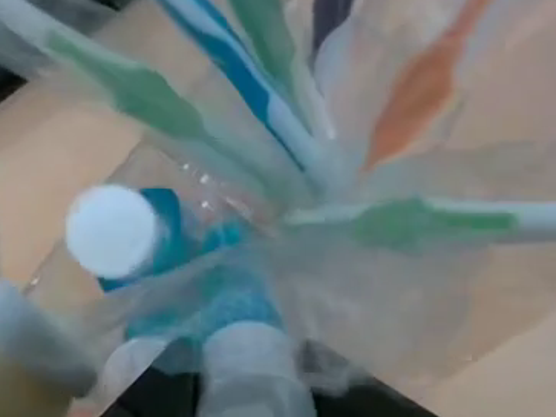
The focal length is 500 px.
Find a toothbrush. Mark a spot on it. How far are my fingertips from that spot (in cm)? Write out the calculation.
Where the fingertips would meet: at (252, 360), depth: about 11.0 cm
Toothbrush: at (402, 223), depth: about 19.9 cm
Forward = object depth - fingertip depth = 19.9 - 11.0 = 8.9 cm
Right of the fingertips: about 6.9 cm
Down from the fingertips: about -3.9 cm
Distance = sqrt(forward^2 + right^2 + down^2) = sqrt(8.9^2 + 6.9^2 + (-3.9)^2) = 11.9 cm
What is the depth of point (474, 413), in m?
0.195
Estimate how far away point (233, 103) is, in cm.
21.3
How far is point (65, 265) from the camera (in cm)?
21.8
